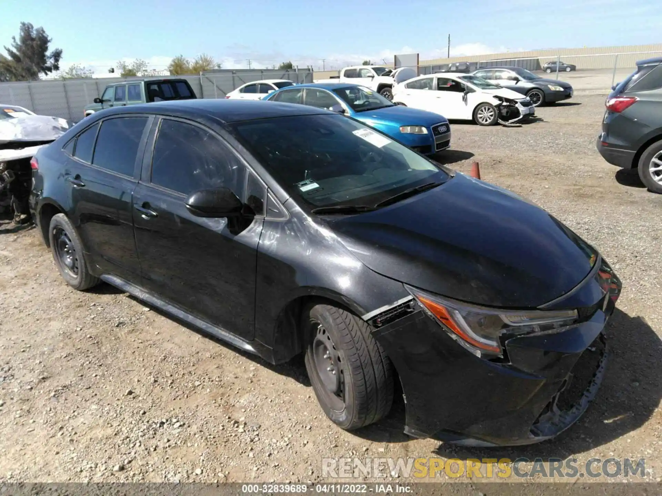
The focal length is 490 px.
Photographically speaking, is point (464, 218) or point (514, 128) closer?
point (464, 218)

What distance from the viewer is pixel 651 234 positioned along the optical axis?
5254 mm

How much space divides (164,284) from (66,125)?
5542 millimetres

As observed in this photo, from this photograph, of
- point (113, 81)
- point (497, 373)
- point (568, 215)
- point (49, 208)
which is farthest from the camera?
point (113, 81)

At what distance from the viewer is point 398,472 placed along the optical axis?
8.16 ft

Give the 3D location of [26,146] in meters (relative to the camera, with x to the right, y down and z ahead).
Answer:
(-4.33, -1.44, 6.98)

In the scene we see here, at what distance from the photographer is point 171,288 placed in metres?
3.43

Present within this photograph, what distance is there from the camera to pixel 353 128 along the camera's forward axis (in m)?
3.80

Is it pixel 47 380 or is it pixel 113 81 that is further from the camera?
pixel 113 81

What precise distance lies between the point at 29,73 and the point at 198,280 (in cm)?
6662

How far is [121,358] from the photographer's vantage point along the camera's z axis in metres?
3.58

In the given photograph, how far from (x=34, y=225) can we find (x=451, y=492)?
678cm

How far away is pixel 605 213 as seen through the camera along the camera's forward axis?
19.9 feet

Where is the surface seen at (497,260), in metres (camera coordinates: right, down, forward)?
(0.83, 0.06, 2.46)

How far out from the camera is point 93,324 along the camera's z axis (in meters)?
4.06

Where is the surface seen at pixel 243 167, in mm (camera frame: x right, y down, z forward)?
(-532, -488, 2977)

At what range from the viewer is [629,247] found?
16.2ft

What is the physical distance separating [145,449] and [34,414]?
87cm

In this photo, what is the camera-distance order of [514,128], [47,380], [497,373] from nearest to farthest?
[497,373], [47,380], [514,128]

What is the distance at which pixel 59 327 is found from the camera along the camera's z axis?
4.03 m

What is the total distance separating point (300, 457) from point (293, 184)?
1515 millimetres

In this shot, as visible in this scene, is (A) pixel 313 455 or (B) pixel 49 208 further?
(B) pixel 49 208

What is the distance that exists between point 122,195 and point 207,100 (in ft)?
3.42
